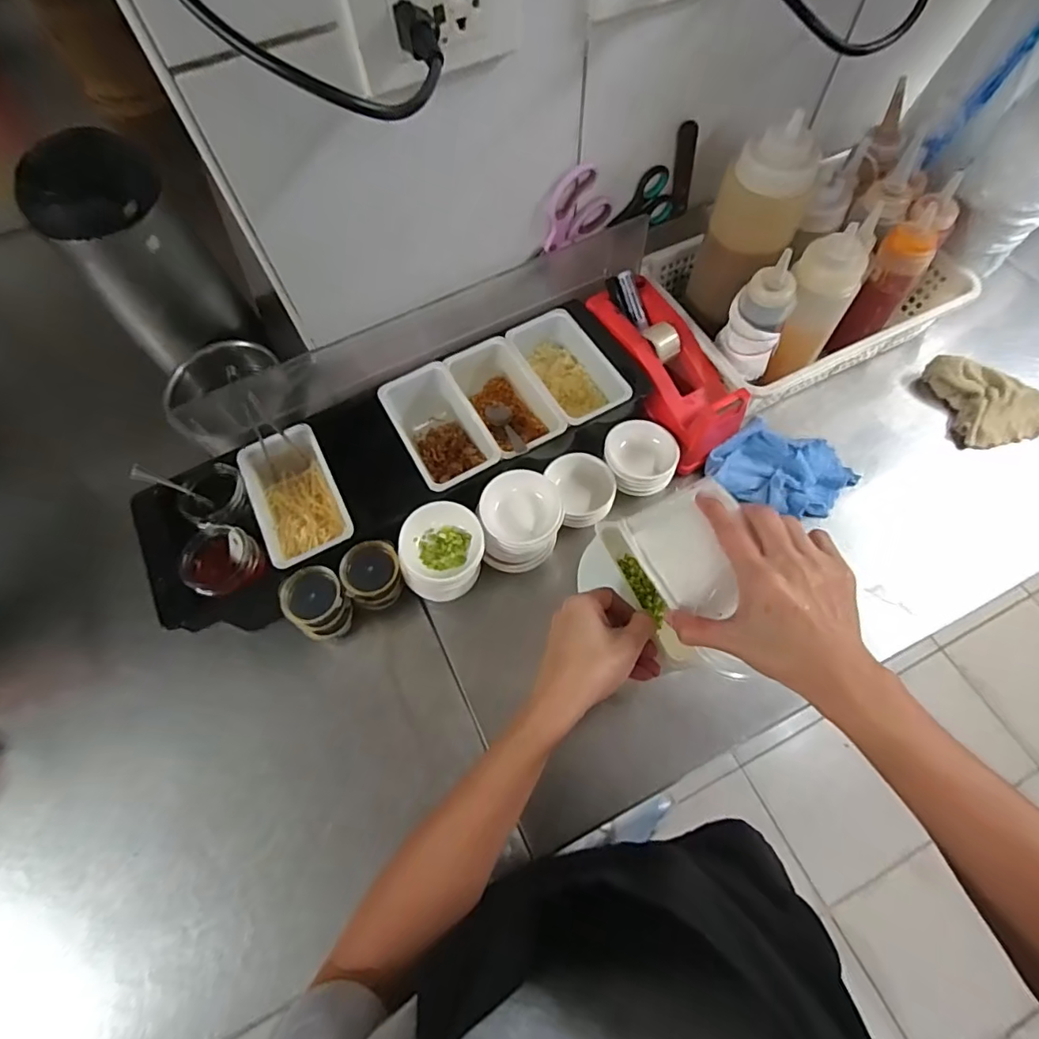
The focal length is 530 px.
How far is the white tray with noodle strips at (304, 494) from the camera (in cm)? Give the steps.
Endpoints: (268, 436), (317, 555)
Real span ≈ 12.2 cm
Apparent span = √((317 - 268)² + (555 - 436)²) = 129 px
Depth = focal length · real span / apparent span = 530 · 12.2 / 129 = 50.1 cm
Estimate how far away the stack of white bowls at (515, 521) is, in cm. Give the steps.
Endpoints: (520, 469), (520, 573)
Real span ≈ 9.9 cm
Apparent span = 573 - 469 = 104 px
Depth = focal length · real span / apparent span = 530 · 9.9 / 104 = 50.5 cm
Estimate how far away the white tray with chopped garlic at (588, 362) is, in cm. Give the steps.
Endpoints: (532, 318), (604, 413)
Real span ≈ 12.8 cm
Apparent span = √((604 - 532)² + (413 - 318)²) = 119 px
Depth = focal length · real span / apparent span = 530 · 12.8 / 119 = 57.0 cm
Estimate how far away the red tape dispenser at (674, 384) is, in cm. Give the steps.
Endpoints: (599, 291), (698, 471)
Real span ≈ 21.6 cm
Apparent span = √((698 - 599)² + (471 - 291)²) = 205 px
Depth = focal length · real span / apparent span = 530 · 21.6 / 205 = 55.8 cm
